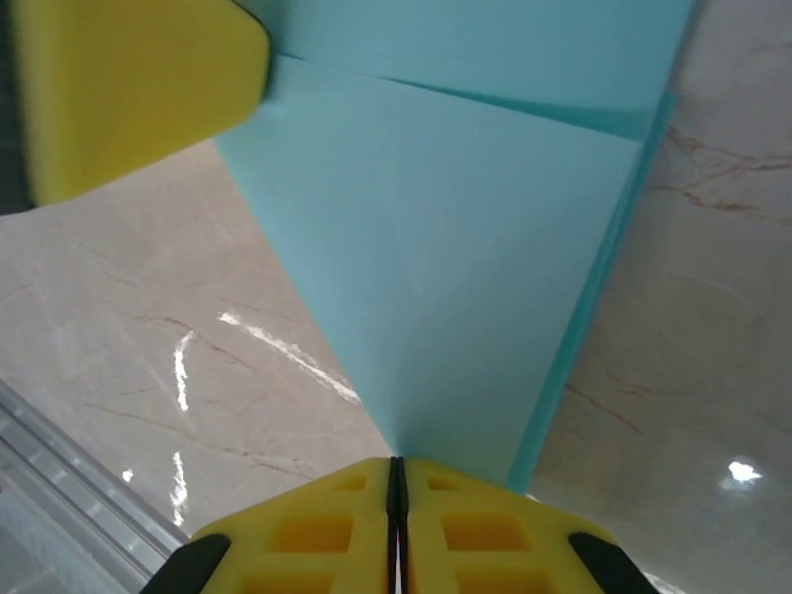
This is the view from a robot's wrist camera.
Relative to the camera, the paper at pixel (433, 222) sits at a depth of 8 cm.
The in-plane displacement between the gripper axis and the paper at pixel (433, 222) amounts to 1 cm right and 5 cm up.
